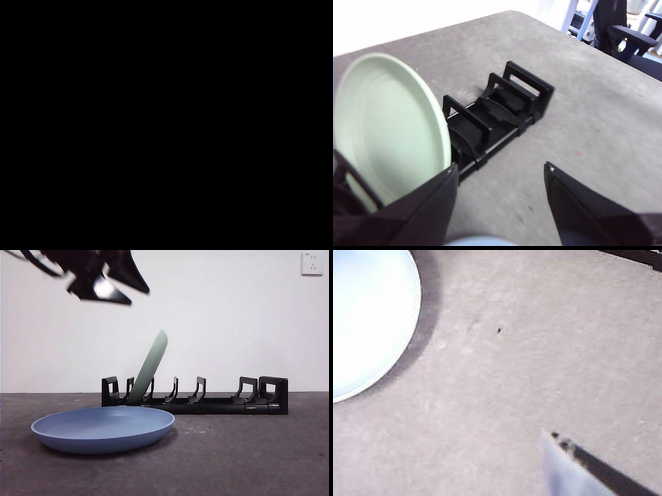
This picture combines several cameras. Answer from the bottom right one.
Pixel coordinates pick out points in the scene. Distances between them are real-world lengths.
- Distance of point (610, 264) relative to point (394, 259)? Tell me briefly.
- 0.202 m or so.
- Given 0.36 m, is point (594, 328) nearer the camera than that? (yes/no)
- no
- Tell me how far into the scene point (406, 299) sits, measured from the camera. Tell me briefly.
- 0.508 m or so.
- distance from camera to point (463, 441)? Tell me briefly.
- Estimated at 0.462 m.
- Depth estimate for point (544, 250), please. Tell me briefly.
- 0.503 m, roughly.
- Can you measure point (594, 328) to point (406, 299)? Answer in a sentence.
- I'd say 0.176 m.
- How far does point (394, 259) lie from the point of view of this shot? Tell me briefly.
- Around 0.512 m.
